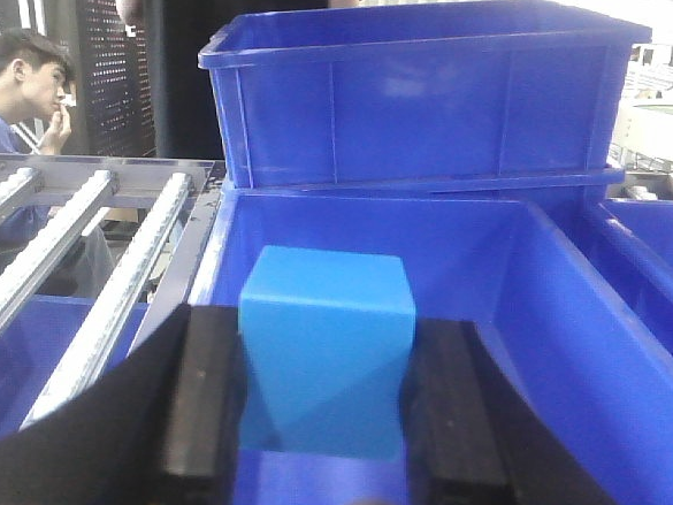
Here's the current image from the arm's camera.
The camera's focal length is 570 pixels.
Question: Depth-wise, how much farther is the surface at (130, 312) than the large blue bin at pixel (556, 314) in cm? Just the number.
Answer: 19.5

Question: Depth-wise, how much farther is the surface at (570, 146) than the blue block at pixel (326, 366) in cm? Just the number.
Answer: 53.5

Question: Depth-wise, how much farther is the surface at (475, 13) than the surface at (434, 351) in cm? Just the number.
Answer: 74.0

Question: Depth-wise, how much farther is the surface at (396, 14) than the surface at (177, 425) in cm? Just the number.
Answer: 76.4

Question: Estimate the camera's range to the surface at (117, 165). Report lengths in cm. Just the number.
Answer: 109.7

